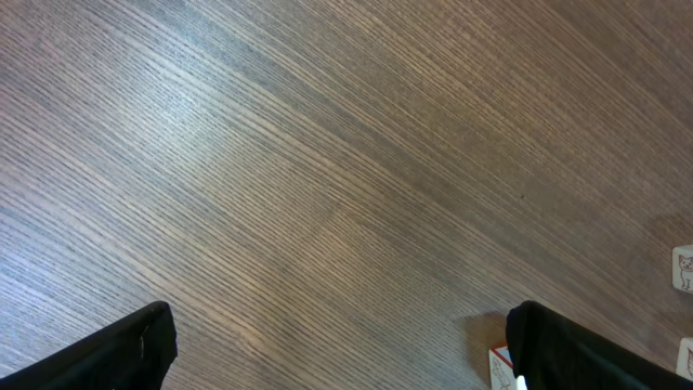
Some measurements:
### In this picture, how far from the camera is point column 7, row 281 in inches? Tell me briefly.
The distance from the camera to point column 7, row 281 is 7.2 in.

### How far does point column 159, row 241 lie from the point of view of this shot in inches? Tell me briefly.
The distance from the camera to point column 159, row 241 is 7.5 in.

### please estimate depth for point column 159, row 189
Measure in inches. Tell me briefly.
The estimated depth of point column 159, row 189 from the camera is 7.5 in.

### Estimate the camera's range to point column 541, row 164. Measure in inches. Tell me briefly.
From where the picture was taken, point column 541, row 164 is about 8.7 in away.

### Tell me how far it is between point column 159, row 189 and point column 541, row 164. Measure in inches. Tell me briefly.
The 3D distance between point column 159, row 189 and point column 541, row 164 comes to 9.0 in.

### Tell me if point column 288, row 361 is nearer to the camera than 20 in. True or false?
True.

